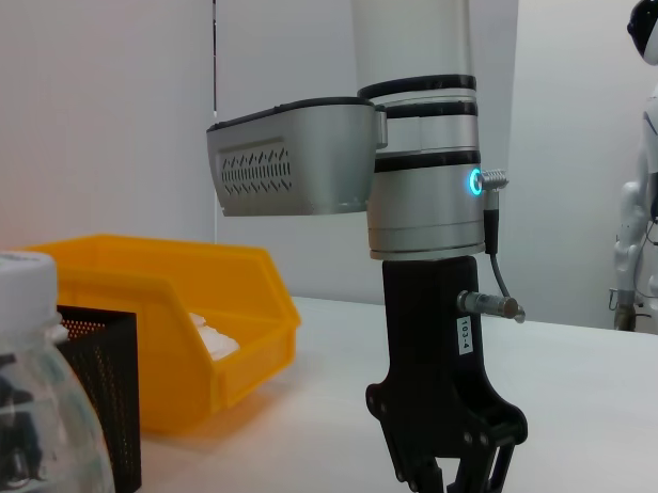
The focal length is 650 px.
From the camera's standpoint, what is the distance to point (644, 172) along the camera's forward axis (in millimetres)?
2026

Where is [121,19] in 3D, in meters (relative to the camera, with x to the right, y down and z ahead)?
(-0.226, -0.247, 0.713)

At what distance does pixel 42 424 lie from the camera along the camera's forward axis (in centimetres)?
18.0

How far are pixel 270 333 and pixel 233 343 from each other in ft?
0.133

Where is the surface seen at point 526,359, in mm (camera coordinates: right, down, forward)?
(195, 112, 648)

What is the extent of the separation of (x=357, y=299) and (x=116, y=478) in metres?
0.527

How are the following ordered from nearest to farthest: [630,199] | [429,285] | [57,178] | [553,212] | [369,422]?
1. [429,285]
2. [369,422]
3. [57,178]
4. [630,199]
5. [553,212]

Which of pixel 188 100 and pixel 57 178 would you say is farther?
pixel 188 100

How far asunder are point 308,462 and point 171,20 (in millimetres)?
589

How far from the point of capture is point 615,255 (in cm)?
218.6

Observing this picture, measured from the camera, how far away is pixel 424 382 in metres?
0.281

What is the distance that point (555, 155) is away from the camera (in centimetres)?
236.2

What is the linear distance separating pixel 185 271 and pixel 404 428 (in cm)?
32.7

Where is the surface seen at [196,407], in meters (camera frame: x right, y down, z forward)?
(-0.090, 0.109, 0.443)

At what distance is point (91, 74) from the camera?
67.3 cm

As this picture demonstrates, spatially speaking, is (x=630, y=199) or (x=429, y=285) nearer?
(x=429, y=285)

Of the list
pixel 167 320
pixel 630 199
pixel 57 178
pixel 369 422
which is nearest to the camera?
pixel 167 320

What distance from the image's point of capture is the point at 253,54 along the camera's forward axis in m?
0.876

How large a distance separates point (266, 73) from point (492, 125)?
0.305 metres

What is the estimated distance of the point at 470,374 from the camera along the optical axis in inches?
11.00

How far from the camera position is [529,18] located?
7.632 feet

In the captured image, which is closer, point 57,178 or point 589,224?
point 57,178

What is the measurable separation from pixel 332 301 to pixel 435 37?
2.075ft
